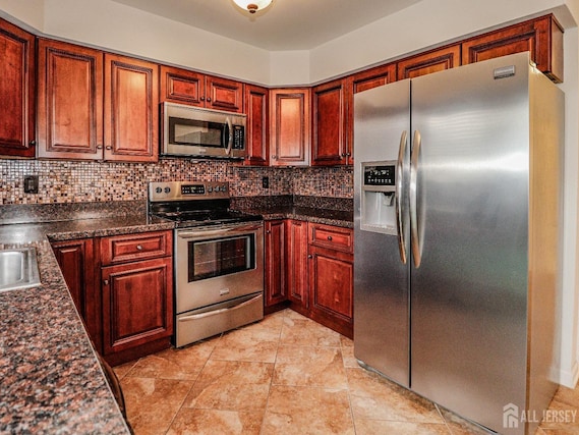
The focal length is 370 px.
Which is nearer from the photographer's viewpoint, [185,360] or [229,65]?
[185,360]

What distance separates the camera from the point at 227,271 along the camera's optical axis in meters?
2.82

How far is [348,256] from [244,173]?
57.4 inches

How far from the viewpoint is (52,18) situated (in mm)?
2273

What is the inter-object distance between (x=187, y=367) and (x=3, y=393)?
1980 mm

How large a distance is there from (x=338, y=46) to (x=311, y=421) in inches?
109

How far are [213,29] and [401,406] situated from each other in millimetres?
2943

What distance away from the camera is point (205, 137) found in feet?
9.67

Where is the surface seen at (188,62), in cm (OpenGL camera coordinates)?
(-78, 120, -288)

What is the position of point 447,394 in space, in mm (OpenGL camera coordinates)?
(785, -882, -1858)

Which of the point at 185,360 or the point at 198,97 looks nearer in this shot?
the point at 185,360

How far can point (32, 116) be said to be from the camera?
7.37 feet

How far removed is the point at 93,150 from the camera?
2.51 meters

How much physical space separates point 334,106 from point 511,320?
2.17 metres

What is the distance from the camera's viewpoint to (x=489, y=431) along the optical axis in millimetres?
1738

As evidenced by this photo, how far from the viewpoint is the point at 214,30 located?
297cm

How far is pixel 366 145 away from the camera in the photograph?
2174mm

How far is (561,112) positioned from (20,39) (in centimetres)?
307

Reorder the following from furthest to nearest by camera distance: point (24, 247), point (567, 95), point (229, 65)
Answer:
point (229, 65), point (567, 95), point (24, 247)

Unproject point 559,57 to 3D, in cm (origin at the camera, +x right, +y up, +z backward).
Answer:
(149, 89, -207)

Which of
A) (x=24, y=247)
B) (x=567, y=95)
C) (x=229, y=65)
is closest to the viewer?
(x=24, y=247)

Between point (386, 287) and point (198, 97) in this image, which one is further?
point (198, 97)

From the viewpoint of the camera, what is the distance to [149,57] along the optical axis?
2675mm
